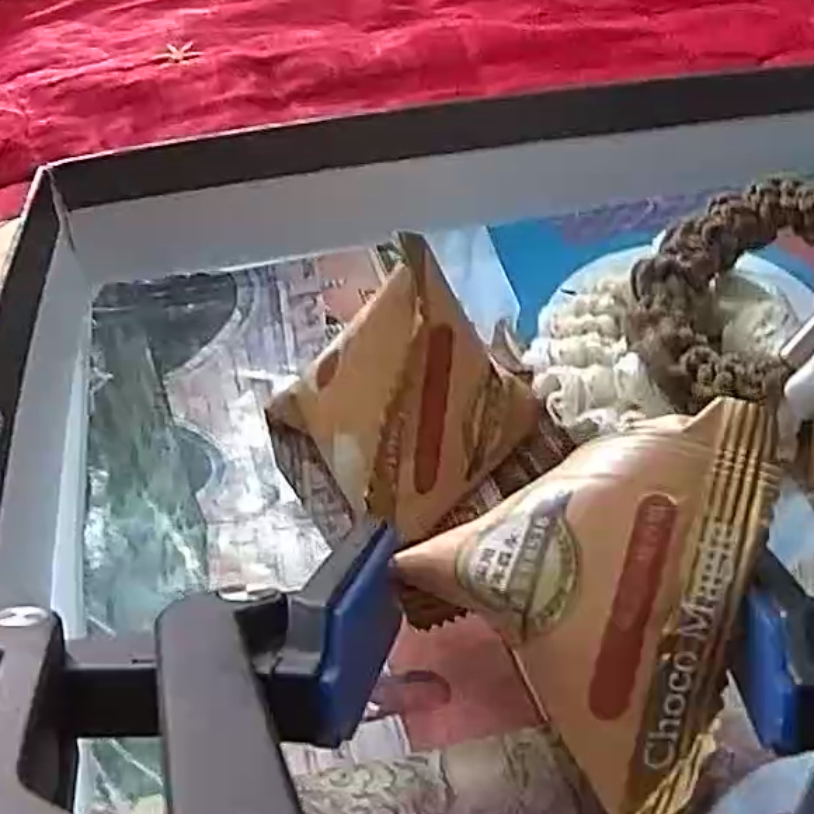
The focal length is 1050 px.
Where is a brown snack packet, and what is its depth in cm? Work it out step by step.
Position in the image: (609, 573)
Edges: (531, 690), (777, 471)
Apparent span = sqrt((777 - 531)**2 + (690 - 471)**2) = 329 px
Physical span ~ 4.3 cm
Distance = focal length * physical span / apparent span = 1050 * 4.3 / 329 = 13.7 cm
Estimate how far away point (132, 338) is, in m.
0.24
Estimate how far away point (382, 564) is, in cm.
13.3
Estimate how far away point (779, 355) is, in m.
0.20
